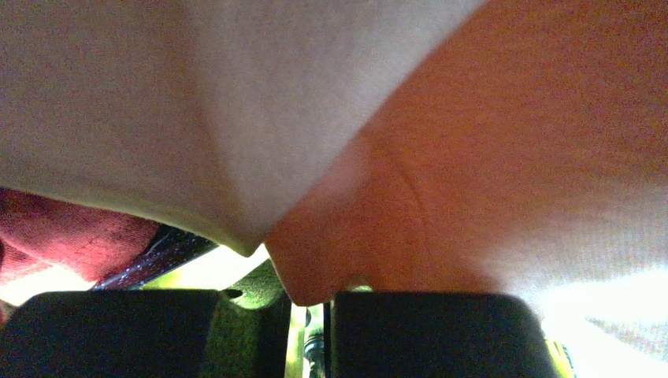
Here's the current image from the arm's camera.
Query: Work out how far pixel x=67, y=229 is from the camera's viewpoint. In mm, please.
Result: About 116 mm.
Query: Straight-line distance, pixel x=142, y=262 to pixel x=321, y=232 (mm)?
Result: It's about 78 mm.
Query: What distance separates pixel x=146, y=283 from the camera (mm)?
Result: Estimated at 113 mm.
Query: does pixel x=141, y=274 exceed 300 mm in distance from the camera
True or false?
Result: False.
